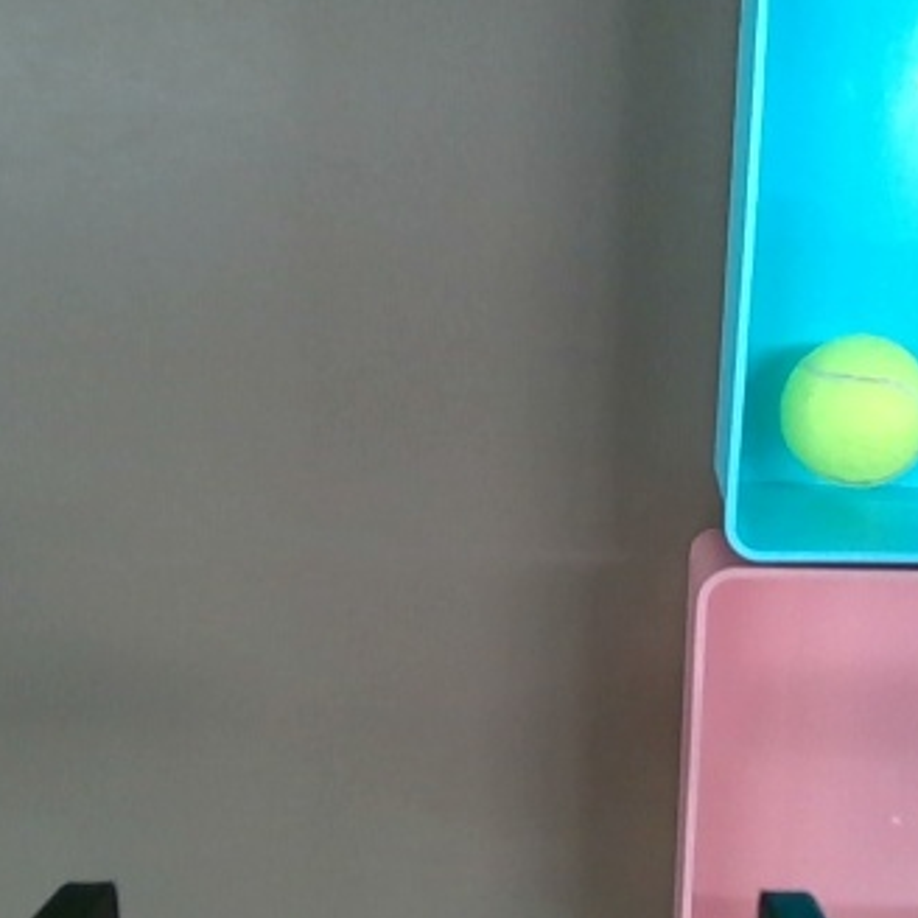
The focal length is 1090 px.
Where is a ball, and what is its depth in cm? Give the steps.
Pixel: (860, 410)
Edges: (857, 337), (857, 485)
Size in the image = 485 − 337 = 148 px
Physical size ≈ 6.5 cm
Distance = focal length × physical size / size in the image = 1090 × 6.5 / 148 = 47.9 cm
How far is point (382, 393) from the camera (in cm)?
52.2
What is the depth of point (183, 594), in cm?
54.9
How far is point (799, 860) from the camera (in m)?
0.575
